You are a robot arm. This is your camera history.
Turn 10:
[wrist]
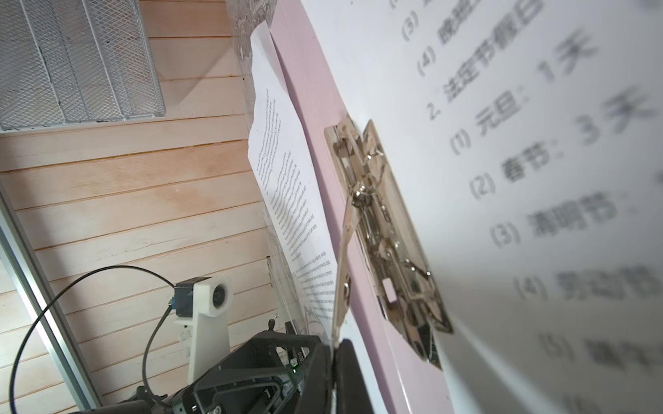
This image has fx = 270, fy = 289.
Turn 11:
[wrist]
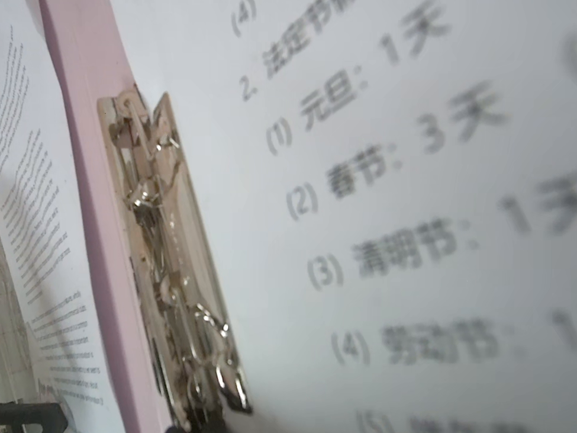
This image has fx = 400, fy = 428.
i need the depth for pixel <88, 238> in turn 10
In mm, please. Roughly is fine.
524 millimetres
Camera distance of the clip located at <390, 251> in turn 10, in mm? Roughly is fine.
102 millimetres
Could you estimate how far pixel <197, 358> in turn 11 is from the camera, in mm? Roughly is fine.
88 millimetres
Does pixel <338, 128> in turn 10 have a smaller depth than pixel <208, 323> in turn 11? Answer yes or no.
no
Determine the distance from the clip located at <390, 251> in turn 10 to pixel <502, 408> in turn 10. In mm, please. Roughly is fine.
51 millimetres
